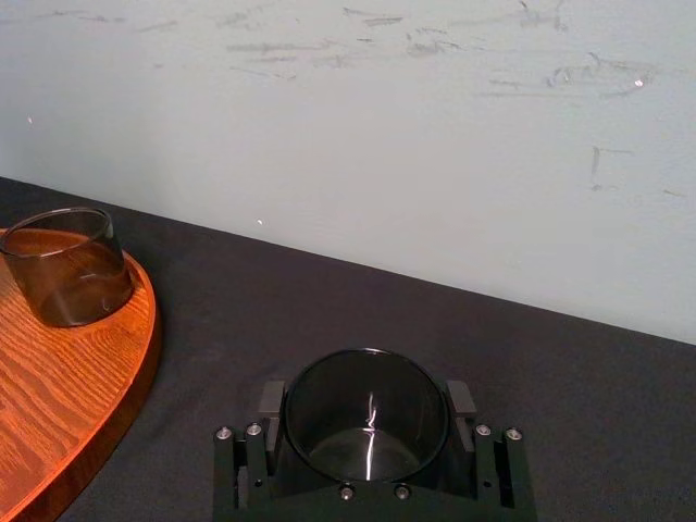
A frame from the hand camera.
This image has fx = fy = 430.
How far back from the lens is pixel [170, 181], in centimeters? 42.9 centimeters
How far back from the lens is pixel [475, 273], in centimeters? 34.0 centimeters
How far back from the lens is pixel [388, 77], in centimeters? 29.2 centimeters
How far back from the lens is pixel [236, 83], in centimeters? 34.3 centimeters
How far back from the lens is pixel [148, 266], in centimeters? 37.3 centimeters
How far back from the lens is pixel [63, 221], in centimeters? 30.8 centimeters
